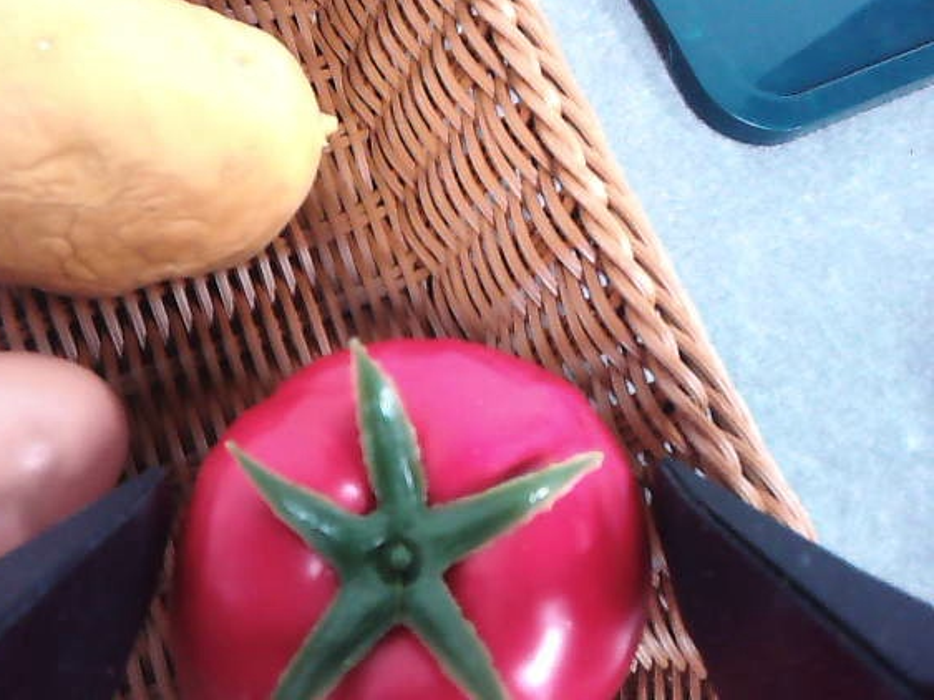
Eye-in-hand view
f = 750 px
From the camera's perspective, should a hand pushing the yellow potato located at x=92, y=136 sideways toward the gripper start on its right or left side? left
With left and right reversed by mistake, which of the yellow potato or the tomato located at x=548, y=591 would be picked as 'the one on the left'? the tomato
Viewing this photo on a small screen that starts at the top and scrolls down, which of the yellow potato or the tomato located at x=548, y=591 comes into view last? the tomato
